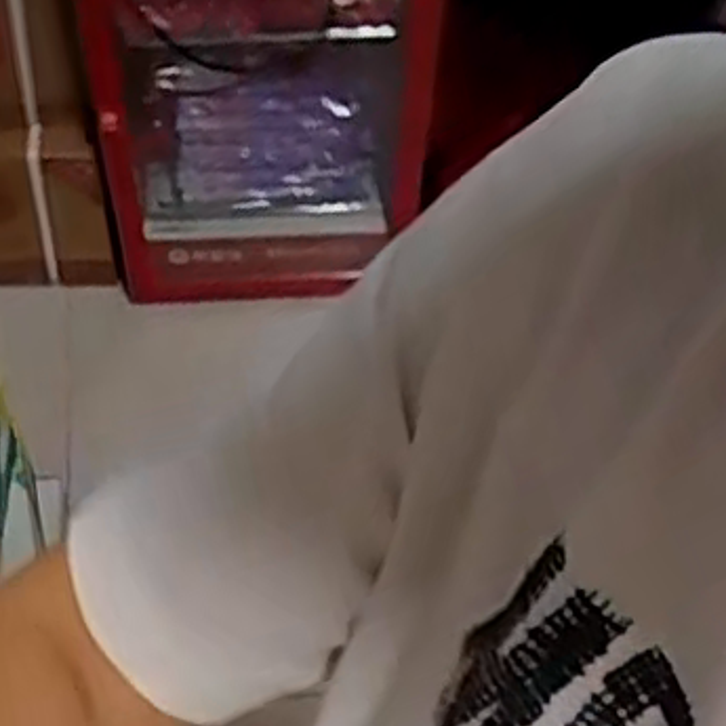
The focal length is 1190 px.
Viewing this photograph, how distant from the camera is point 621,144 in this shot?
307 mm

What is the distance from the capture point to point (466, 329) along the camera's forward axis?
307 mm

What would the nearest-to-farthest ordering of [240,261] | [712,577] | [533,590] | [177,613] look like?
[712,577] < [533,590] < [177,613] < [240,261]

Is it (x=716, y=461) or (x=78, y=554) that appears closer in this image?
(x=716, y=461)

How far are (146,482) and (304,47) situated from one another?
1.394 meters

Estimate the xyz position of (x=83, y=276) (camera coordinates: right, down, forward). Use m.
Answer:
(-0.479, -0.148, 1.995)

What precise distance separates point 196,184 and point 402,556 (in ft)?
5.435

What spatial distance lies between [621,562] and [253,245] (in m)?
1.746

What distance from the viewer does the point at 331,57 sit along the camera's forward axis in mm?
1781

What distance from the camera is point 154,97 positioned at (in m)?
1.796

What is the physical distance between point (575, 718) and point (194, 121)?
1.711 meters

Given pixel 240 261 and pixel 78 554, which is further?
pixel 240 261

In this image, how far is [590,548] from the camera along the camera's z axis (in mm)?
271

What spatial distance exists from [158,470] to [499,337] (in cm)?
12.4

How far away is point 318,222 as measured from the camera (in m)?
1.995

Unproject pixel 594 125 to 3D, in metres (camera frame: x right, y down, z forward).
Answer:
(0.058, -0.061, 0.317)

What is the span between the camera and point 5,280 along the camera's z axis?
6.363 feet

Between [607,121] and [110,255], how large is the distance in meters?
1.761

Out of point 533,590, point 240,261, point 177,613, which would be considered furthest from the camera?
point 240,261

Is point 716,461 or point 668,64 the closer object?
point 716,461

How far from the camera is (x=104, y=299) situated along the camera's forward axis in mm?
2062

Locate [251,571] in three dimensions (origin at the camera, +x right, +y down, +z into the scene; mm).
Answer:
(-31, 57, 322)

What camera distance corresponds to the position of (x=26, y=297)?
1.964 m
